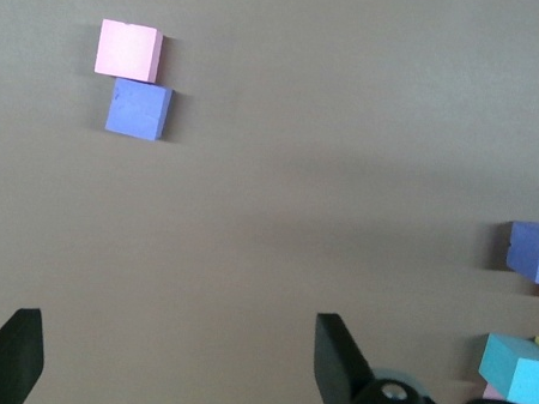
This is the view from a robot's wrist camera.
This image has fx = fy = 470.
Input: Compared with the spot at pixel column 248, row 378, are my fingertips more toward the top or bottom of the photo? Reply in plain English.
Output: The fingertips are nearer the top of the photo than the spot at pixel column 248, row 378.
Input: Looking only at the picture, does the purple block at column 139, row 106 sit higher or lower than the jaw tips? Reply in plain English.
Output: The purple block at column 139, row 106 is higher in the picture.
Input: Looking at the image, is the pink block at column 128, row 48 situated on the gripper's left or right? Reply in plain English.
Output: left
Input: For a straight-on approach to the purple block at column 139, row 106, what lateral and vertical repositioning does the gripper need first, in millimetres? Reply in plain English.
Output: Slide 69 mm left and 94 mm up.
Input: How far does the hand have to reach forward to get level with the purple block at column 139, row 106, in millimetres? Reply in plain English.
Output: Approximately 376 mm.
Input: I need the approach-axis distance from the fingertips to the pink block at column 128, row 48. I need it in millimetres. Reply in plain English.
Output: That'd be 373 mm.
